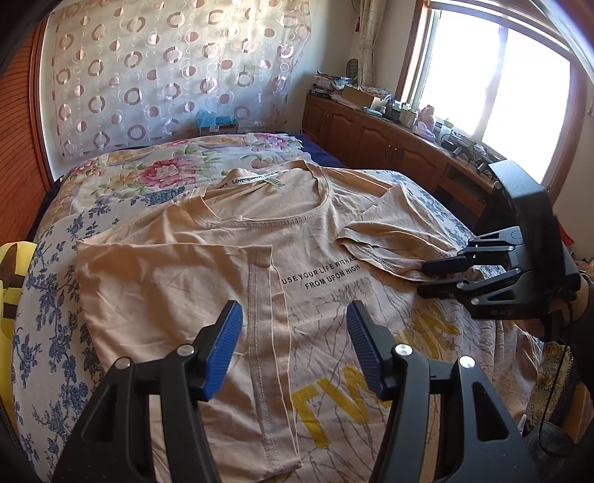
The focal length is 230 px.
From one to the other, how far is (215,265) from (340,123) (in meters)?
1.843

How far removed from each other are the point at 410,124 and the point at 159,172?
1.627 m

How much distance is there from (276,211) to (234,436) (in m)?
0.224

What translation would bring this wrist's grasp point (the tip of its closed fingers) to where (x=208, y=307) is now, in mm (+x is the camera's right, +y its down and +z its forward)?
(-66, 12, 32)

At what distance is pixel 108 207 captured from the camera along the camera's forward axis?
0.223 meters

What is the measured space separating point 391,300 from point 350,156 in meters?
1.700

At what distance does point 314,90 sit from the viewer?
1776mm

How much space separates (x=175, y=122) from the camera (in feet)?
4.790

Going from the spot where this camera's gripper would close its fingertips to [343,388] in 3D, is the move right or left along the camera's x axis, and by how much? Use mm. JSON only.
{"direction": "right", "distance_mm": 33}

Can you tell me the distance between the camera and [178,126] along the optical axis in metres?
1.494

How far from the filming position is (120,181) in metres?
0.739

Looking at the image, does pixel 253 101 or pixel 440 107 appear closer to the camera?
pixel 440 107

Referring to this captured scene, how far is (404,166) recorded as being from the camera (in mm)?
1290

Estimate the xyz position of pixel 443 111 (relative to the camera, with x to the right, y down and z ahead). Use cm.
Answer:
(117.7, -107.4, 128.3)

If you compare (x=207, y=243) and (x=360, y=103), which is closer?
(x=207, y=243)

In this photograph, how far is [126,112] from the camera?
1.157m

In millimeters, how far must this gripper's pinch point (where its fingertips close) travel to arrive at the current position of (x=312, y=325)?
46

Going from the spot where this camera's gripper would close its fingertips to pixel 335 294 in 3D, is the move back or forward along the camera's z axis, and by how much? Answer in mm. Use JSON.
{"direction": "forward", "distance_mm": 62}

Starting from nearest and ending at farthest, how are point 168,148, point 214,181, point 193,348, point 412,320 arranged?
point 193,348 < point 412,320 < point 214,181 < point 168,148

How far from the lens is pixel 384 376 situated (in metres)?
0.067

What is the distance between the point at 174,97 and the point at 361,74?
1.607 m

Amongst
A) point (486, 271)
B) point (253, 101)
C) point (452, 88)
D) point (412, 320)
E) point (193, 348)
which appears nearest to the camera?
point (193, 348)

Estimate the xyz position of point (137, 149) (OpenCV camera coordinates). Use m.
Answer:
(-0.844, -0.520, 0.927)

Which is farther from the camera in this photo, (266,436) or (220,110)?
(220,110)

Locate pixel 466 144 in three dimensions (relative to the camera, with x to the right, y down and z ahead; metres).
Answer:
(1.065, -0.635, 1.012)

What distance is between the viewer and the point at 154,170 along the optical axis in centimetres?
83.0

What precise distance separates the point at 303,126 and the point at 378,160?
3.259 ft
